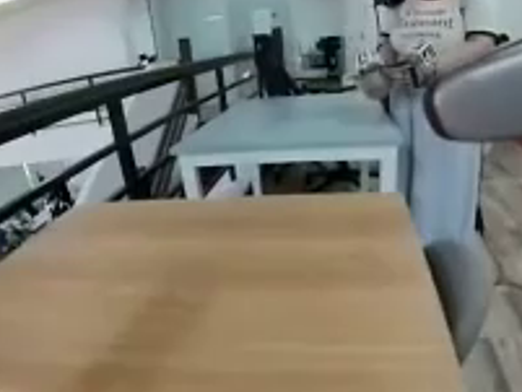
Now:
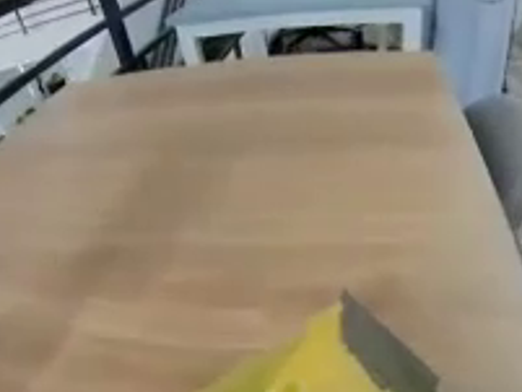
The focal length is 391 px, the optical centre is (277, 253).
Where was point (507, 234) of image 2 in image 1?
[455, 365]
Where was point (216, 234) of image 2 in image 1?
[207, 360]
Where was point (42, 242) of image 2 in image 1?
[52, 354]
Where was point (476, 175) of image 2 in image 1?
[429, 309]
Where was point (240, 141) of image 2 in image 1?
[230, 275]
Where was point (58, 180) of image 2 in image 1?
[67, 297]
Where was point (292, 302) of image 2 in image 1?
out of view
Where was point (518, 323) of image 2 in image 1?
out of view
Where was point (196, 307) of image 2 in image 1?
out of view
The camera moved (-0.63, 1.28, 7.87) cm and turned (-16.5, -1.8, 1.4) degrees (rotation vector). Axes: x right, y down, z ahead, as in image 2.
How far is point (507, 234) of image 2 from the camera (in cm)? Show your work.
In image 1: (455, 365)
Lens distortion: too large to triangulate
Depth ~ 33.1 cm
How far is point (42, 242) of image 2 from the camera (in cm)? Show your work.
In image 1: (52, 354)
Lens distortion: too large to triangulate
Depth ~ 41.8 cm
